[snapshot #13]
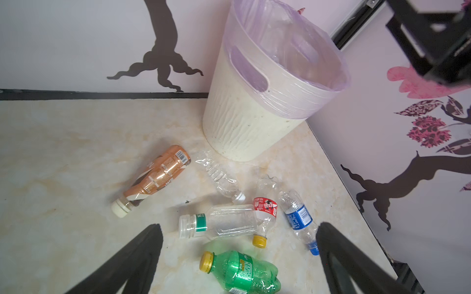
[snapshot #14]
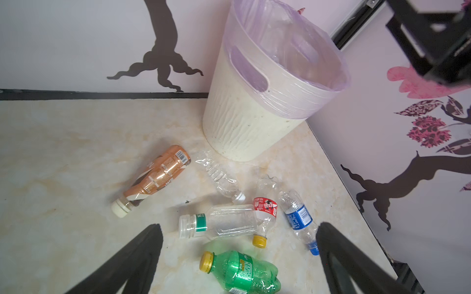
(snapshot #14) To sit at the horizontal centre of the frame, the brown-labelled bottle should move right.
